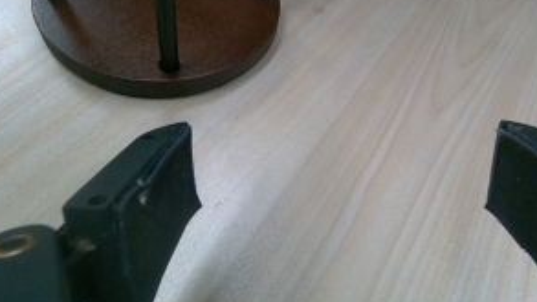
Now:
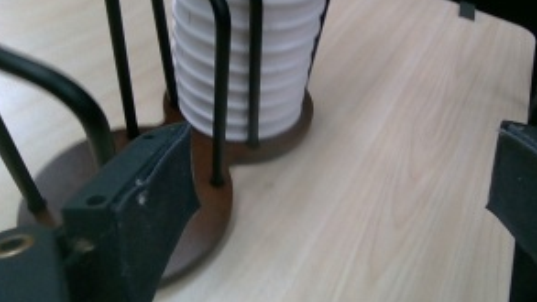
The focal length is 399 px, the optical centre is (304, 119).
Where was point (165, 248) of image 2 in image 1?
on the gripper
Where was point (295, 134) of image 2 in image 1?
out of view
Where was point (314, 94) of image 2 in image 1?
out of view
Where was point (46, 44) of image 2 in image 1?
out of view
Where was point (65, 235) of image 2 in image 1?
on the gripper
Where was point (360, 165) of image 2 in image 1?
[420, 3]
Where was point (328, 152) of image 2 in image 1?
out of view
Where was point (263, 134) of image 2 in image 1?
out of view
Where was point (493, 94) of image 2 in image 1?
out of view
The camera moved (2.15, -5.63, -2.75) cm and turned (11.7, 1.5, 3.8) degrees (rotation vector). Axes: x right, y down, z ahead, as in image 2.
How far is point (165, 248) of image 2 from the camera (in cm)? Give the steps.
Same point in image 1: it moves with the camera, so can't triangulate
Depth by eye ~ 8.7 cm
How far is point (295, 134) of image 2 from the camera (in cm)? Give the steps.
Same point in image 1: out of view, so can't triangulate
Depth by eye ~ 27.4 cm
